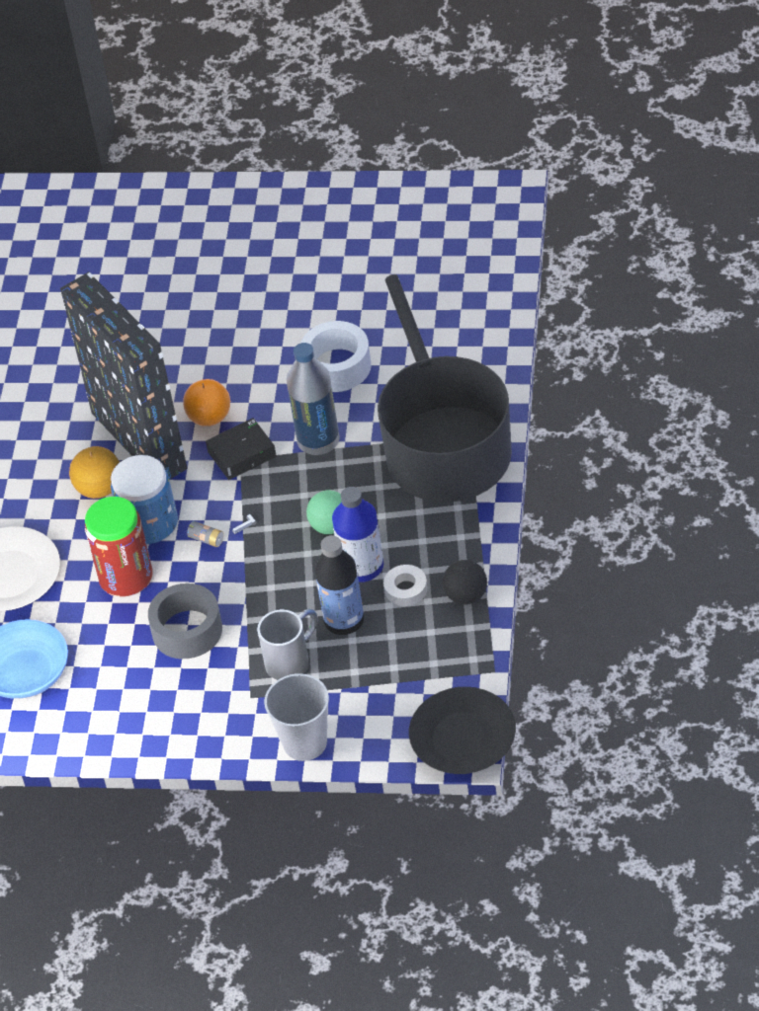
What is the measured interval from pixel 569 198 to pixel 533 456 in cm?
66.2

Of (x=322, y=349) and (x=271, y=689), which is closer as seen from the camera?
(x=271, y=689)

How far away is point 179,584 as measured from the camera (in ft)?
14.826

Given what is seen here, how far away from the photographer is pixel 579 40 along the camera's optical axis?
6208 mm

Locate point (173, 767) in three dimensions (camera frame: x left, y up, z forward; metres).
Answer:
(0.295, -0.376, 4.365)

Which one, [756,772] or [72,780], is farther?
[756,772]

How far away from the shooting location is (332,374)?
4772mm

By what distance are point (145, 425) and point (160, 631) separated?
33.7cm

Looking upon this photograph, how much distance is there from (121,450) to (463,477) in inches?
22.10

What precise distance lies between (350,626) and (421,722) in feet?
0.677

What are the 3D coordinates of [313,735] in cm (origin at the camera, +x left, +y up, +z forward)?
(9.3, -32.4, 429.8)

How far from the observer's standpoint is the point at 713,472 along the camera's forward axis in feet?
17.844

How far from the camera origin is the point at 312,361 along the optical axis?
4599 mm

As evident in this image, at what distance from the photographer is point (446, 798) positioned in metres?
5.042

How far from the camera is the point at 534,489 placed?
5453mm

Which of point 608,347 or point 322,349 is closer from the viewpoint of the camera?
point 322,349

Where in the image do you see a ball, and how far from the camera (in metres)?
(323, 510), 4.568 metres

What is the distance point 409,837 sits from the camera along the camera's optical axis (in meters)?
4.998

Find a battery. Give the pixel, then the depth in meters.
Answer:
[205, 533], 4.610 meters
